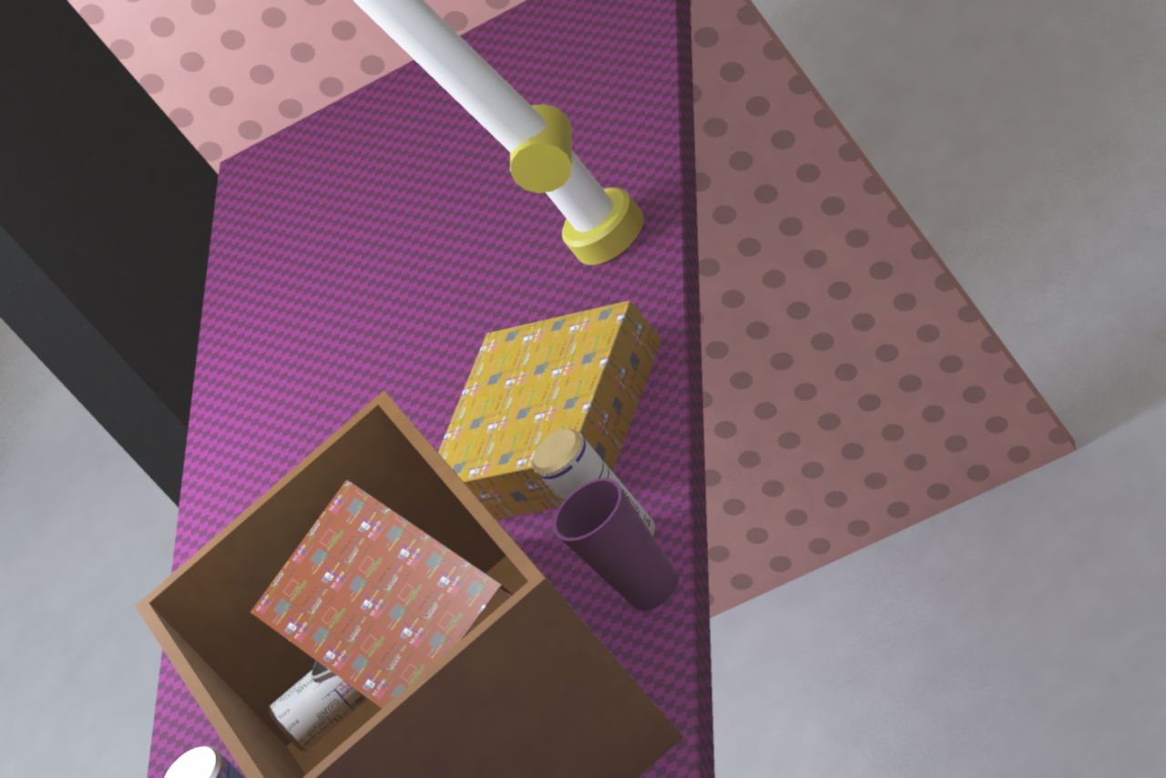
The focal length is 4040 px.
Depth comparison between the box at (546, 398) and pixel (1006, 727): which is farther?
pixel (1006, 727)

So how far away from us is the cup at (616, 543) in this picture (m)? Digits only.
3.56

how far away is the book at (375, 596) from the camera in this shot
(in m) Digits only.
3.50

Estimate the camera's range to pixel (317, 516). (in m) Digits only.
3.70

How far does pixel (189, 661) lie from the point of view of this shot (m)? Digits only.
3.58

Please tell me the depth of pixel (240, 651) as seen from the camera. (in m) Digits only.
3.73

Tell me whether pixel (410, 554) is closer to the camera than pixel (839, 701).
yes

